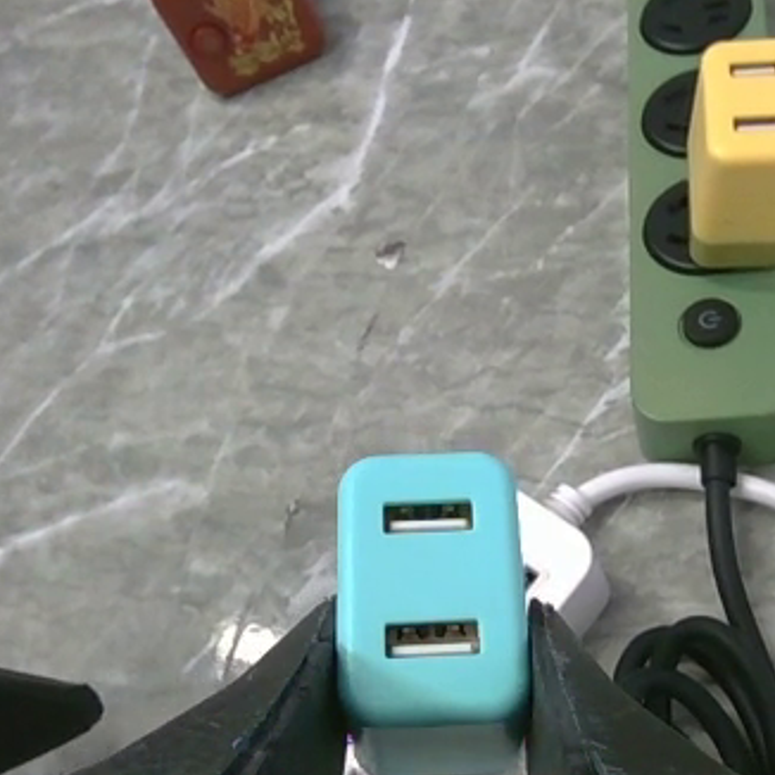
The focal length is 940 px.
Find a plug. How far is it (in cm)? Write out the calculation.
Location: (750, 127)
Endpoints: (750, 41), (750, 267)
Span in the image = 267 - 41 = 226 px
True span ~ 5.7 cm
Distance = focal length * true span / span in the image = 940 * 5.7 / 226 = 23.7 cm
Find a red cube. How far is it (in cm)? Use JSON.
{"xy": [238, 10], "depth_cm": 37.1}
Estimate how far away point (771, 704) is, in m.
0.222
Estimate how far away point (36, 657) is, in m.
0.317
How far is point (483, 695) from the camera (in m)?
0.124
